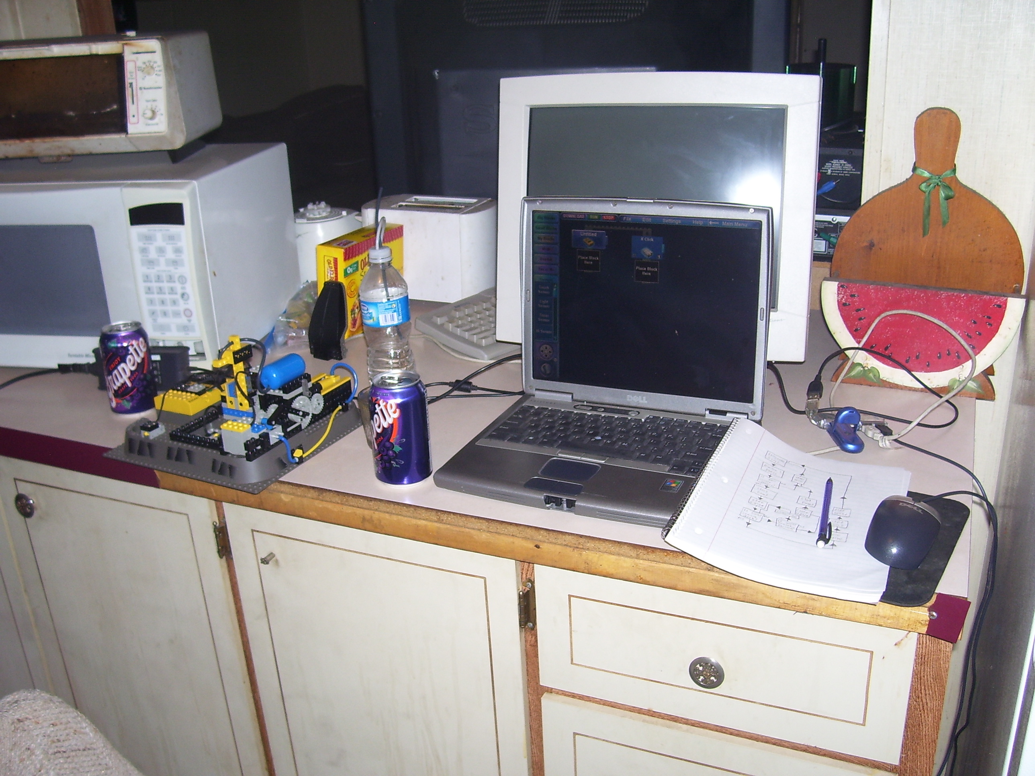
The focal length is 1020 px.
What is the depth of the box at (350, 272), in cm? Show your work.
Opposite edges: (358, 228), (357, 334)
Physical span ~ 18.2 cm
Apparent span = sqrt((358 - 357)**2 + (334 - 228)**2) = 106 px
Distance = focal length * physical span / apparent span = 1020 * 18.2 / 106 = 175.1 cm
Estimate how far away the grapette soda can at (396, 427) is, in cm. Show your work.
Opposite edges: (394, 370), (403, 485)
Physical span ~ 13.2 cm
Apparent span = sqrt((403 - 394)**2 + (485 - 370)**2) = 115 px
Distance = focal length * physical span / apparent span = 1020 * 13.2 / 115 = 117.1 cm
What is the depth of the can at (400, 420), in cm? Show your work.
Opposite edges: (395, 369), (404, 484)
Physical span ~ 13.2 cm
Apparent span = sqrt((404 - 395)**2 + (484 - 369)**2) = 115 px
Distance = focal length * physical span / apparent span = 1020 * 13.2 / 115 = 117.1 cm
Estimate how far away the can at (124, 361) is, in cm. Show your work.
Opposite edges: (120, 321), (133, 413)
Physical span ~ 12.9 cm
Apparent span = sqrt((133 - 120)**2 + (413 - 321)**2) = 93 px
Distance = focal length * physical span / apparent span = 1020 * 12.9 / 93 = 141.5 cm
